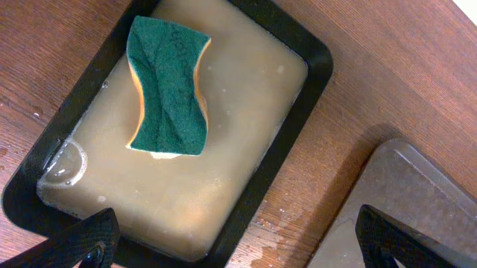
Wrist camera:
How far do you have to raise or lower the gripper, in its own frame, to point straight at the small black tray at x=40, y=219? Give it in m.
down by 0.075 metres
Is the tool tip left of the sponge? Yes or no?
no
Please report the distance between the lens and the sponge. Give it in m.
0.205 metres
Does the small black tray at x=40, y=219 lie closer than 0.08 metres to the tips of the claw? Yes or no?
no
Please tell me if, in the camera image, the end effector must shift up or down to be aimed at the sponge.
up
